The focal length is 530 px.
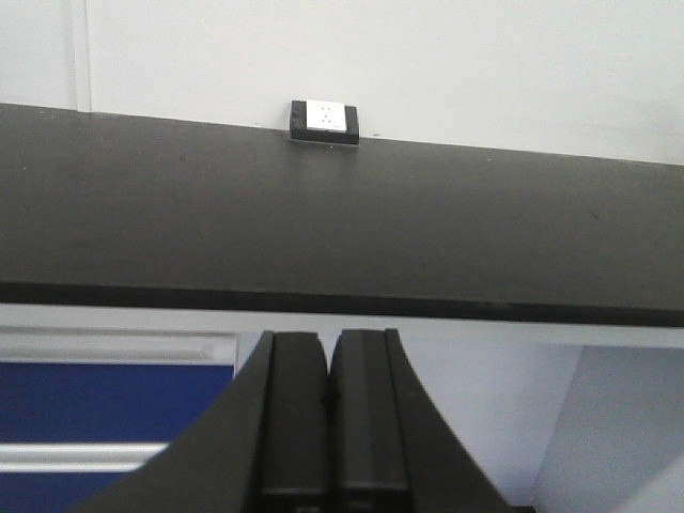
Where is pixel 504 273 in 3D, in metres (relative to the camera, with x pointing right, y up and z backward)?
(0.207, -0.047, -0.619)

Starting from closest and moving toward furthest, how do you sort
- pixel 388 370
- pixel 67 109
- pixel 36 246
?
pixel 388 370 → pixel 36 246 → pixel 67 109

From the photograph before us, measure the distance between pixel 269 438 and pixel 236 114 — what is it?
113.9 cm

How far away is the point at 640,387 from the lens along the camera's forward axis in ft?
3.016

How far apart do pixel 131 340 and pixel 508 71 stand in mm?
1010

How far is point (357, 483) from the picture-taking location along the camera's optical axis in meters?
0.077

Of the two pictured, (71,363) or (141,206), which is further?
(141,206)

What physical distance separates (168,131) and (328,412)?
1028 millimetres

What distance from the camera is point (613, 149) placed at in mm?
1311

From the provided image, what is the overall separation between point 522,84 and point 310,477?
1280mm

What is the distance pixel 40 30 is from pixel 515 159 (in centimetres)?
102.4

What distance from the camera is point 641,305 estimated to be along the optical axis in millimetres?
588

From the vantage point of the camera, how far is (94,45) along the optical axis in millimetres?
1085

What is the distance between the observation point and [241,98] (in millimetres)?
1159

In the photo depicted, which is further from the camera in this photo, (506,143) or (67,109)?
(506,143)

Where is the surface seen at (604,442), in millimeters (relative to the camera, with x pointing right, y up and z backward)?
(521, -395, -1003)

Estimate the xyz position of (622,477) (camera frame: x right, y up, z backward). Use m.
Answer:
(0.528, -0.437, -0.951)

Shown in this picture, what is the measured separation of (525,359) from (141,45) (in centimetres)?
101.4

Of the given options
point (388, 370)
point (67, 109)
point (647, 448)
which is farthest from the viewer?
point (67, 109)

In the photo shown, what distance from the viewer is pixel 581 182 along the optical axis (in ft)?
3.462

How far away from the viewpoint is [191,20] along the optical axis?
108.6 cm

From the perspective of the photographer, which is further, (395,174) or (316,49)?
(316,49)

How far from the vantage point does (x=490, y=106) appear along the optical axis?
4.040ft
